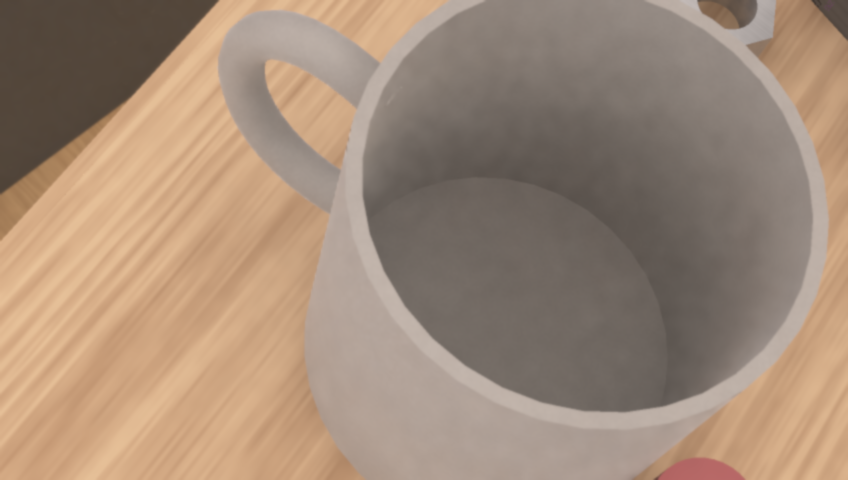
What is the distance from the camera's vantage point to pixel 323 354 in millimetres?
325

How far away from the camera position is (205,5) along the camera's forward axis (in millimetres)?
1603

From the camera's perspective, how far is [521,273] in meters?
0.367

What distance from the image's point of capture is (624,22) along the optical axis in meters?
0.302

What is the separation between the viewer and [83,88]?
1.533 m

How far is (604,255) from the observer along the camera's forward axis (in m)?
0.372

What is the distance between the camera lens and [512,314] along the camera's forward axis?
0.363 meters

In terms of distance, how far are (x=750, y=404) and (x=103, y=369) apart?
0.153 m

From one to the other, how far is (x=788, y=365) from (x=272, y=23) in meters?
0.159

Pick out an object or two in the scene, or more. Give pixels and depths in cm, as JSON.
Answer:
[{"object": "mug", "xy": [540, 231], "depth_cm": 37.2}]

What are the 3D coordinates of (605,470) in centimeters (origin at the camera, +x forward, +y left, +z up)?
(29.4, -3.5, -4.4)

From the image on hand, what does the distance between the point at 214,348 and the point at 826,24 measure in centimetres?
18.7

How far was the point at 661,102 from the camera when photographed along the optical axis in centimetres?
32.1

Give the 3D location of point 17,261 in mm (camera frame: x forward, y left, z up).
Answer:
(354, 94, -5)

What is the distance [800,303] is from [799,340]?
0.347 ft

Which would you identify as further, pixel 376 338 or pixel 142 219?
pixel 142 219

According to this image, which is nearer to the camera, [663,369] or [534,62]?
[534,62]

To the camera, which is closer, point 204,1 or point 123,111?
point 123,111
